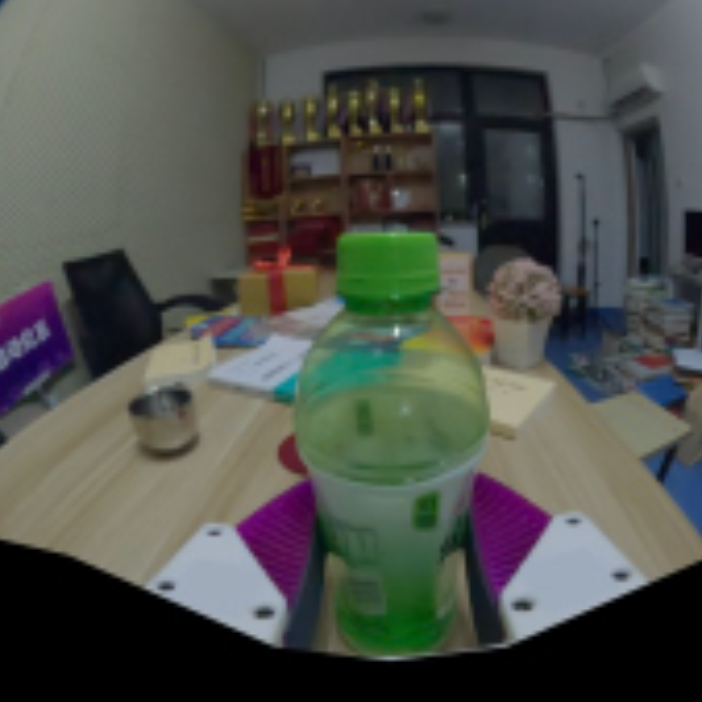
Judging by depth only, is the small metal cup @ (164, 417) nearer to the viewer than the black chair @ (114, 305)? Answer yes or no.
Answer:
yes
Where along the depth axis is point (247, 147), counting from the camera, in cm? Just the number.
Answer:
301.6
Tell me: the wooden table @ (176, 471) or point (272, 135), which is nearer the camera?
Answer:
wooden table @ (176, 471)
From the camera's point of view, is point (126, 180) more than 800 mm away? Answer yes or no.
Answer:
yes
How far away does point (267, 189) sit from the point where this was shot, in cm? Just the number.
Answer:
303.9
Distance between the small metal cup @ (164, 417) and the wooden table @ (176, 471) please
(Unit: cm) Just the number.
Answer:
5.7
